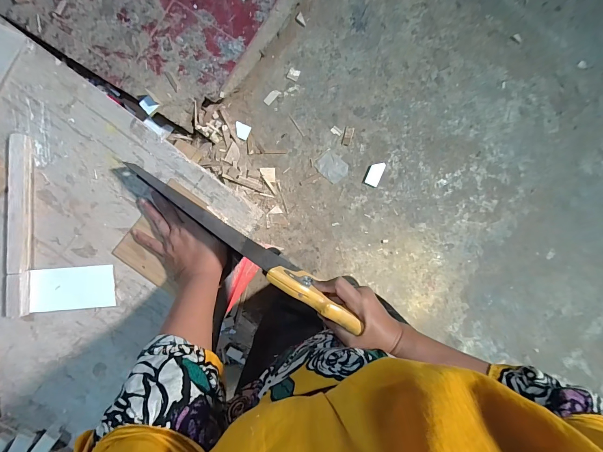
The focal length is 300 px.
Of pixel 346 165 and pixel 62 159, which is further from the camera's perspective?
pixel 346 165

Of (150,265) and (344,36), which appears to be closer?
(150,265)

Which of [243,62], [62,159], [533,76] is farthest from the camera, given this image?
[533,76]

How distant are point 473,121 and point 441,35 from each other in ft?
1.145

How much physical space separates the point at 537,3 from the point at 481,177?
26.84 inches

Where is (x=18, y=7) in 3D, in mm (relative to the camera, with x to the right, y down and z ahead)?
(-945, -729, 990)

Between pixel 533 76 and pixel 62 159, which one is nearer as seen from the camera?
pixel 62 159

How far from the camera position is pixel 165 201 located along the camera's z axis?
1.499 feet

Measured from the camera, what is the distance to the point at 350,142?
1162 mm

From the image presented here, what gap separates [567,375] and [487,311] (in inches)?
17.60

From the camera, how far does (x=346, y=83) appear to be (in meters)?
1.142

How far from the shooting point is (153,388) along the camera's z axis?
29.2cm

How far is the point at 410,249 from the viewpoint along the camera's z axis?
1.191m

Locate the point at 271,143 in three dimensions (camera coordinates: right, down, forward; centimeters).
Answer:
(-11.5, -32.4, 115.7)

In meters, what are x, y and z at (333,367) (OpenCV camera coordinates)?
(0.037, 0.163, 0.341)

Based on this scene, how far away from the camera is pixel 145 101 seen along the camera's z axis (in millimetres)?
1002

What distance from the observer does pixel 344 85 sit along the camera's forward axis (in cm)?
114.2

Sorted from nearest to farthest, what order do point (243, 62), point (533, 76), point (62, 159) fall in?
point (62, 159) → point (243, 62) → point (533, 76)

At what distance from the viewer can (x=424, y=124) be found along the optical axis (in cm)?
116.4

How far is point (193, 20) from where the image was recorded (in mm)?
1006

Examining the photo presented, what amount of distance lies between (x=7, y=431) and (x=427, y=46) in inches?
59.95

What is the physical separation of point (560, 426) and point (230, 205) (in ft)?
1.414

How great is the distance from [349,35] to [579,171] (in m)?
1.041
